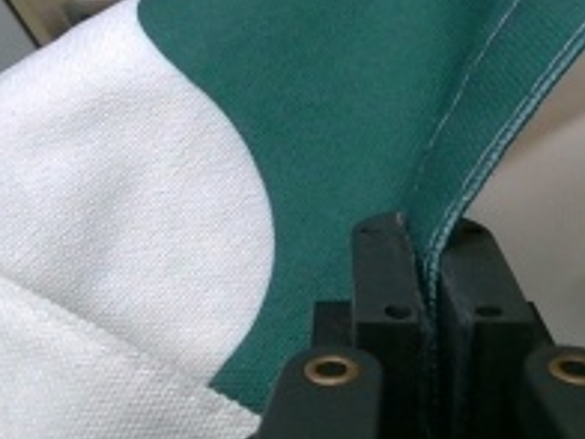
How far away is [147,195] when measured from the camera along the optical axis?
0.462 feet

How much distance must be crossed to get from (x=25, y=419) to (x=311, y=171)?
7.1 centimetres

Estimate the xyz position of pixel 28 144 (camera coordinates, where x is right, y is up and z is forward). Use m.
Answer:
(-0.056, 0.016, 0.143)

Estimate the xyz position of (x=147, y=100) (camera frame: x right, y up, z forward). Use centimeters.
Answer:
(-3.2, 2.7, 15.0)

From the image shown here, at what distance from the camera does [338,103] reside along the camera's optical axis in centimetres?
14.4

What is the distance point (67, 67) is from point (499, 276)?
11.3 cm

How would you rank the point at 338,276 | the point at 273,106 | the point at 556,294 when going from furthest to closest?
the point at 556,294, the point at 273,106, the point at 338,276

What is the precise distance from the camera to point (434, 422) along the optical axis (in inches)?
3.36

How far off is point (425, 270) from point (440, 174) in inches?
0.90

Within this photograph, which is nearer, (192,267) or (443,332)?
(443,332)

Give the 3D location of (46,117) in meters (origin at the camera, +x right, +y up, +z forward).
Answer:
(-0.053, 0.022, 0.146)

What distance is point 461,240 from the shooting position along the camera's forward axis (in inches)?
3.81

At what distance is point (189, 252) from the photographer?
135 millimetres

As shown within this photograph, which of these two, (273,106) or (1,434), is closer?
(1,434)

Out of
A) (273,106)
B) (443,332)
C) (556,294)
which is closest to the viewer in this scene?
(443,332)

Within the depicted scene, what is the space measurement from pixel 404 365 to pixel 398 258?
19mm

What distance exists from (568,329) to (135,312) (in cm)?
15.0

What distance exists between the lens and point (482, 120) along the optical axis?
0.106m

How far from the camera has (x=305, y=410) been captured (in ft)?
0.213

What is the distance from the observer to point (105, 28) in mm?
162

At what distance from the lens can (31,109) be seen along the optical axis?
0.483 feet

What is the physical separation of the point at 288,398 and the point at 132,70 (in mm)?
107
